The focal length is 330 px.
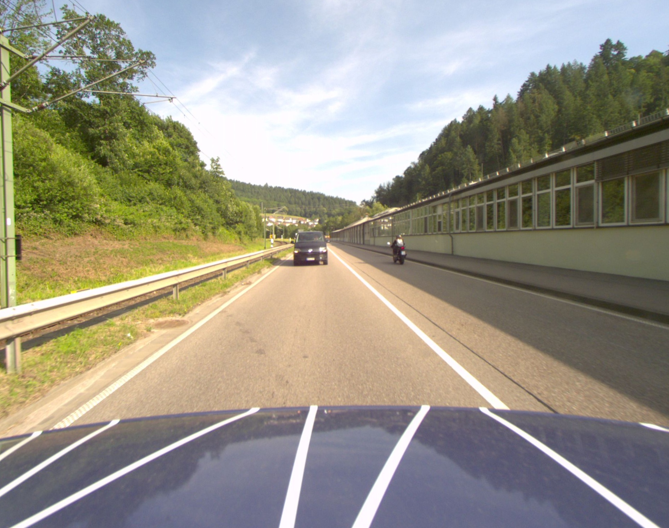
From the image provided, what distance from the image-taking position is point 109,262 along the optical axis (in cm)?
1798

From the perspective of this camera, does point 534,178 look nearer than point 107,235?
Yes

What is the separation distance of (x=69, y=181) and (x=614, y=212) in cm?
2362

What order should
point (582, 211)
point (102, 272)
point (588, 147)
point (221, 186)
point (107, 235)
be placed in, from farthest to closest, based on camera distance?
point (221, 186)
point (107, 235)
point (102, 272)
point (582, 211)
point (588, 147)

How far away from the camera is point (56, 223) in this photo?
17204 mm

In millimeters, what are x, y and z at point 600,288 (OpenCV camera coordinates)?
(6725, 591, 8965)

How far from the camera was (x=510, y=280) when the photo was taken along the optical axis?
10749 mm

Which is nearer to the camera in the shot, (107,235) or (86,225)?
(86,225)

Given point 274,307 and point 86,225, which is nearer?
point 274,307

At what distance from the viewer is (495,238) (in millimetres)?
17114

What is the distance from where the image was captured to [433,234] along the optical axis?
2580 cm

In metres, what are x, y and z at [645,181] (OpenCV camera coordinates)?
(8.36, -2.26, 9.39)

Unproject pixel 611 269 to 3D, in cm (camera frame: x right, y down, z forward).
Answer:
(835, 14, 1068)

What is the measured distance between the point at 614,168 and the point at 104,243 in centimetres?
2552

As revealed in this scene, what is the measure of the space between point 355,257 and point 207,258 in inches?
573

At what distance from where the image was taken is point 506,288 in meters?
9.91

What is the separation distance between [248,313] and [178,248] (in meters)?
23.9

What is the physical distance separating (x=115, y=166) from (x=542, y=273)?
152 feet

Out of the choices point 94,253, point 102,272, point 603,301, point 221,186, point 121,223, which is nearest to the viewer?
point 603,301

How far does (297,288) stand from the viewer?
10916 millimetres

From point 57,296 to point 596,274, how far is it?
1934 centimetres

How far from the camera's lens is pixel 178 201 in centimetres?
3608

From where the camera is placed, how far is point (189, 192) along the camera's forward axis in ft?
138
